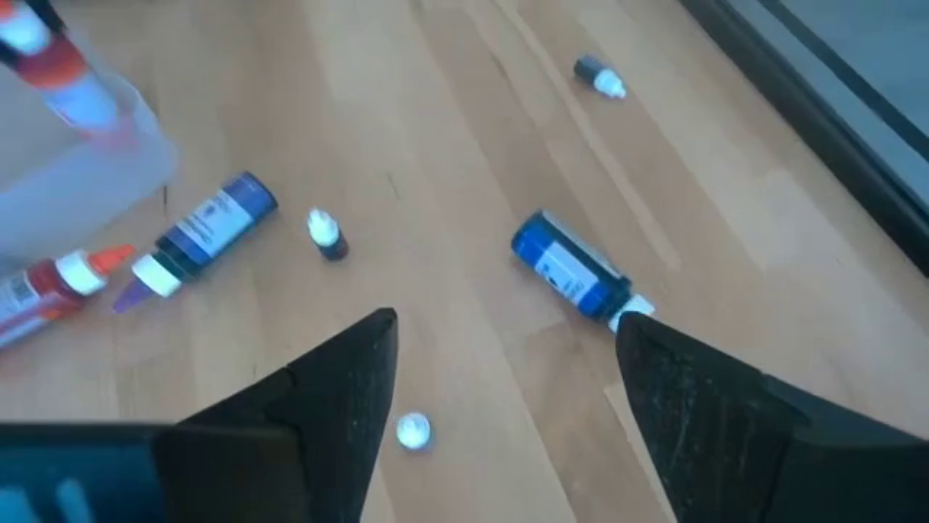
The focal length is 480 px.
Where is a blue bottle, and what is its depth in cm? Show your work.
Location: (575, 269)
Opposite edges: (563, 295), (599, 255)
Apparent size = sqrt((599 - 563)^2 + (295 - 255)^2) = 54 px
True size ≈ 3.3 cm
Depth = focal length * true size / apparent size = 480 * 3.3 / 54 = 29.3 cm
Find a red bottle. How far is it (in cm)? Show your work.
Location: (47, 291)
Opposite edges: (49, 260), (74, 312)
Apparent size = sqrt((74 - 49)^2 + (312 - 260)^2) = 58 px
True size ≈ 3.6 cm
Depth = focal length * true size / apparent size = 480 * 3.6 / 58 = 29.8 cm
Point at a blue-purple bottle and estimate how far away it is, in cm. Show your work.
Location: (227, 215)
Opposite edges: (116, 310), (262, 184)
Apparent size = sqrt((262 - 116)^2 + (310 - 184)^2) = 193 px
True size ≈ 12.1 cm
Depth = focal length * true size / apparent size = 480 * 12.1 / 193 = 30.1 cm
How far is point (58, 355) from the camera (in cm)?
30.3
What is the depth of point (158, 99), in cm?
40.1
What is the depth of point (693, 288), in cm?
31.8
